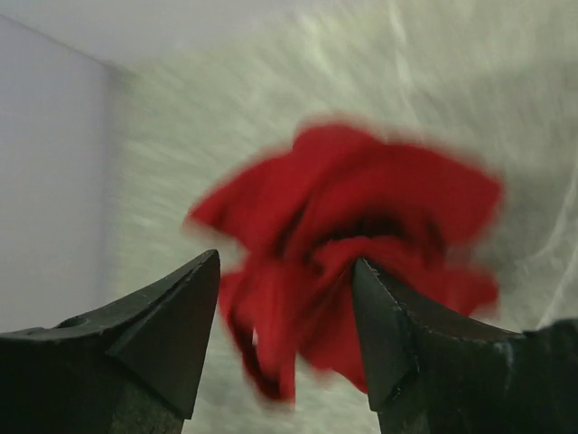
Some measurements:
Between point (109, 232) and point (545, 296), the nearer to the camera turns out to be point (545, 296).
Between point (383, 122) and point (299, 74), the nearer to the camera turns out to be point (383, 122).
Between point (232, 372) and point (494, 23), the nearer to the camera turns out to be point (494, 23).
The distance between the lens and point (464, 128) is 386 millimeters.
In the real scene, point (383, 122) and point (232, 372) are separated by 415 millimeters, point to point.
